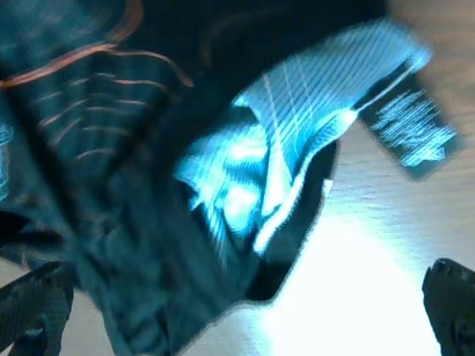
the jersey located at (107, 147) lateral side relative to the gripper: left
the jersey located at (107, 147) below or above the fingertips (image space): above
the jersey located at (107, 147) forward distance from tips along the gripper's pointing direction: 0.073 m
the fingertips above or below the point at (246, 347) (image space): above
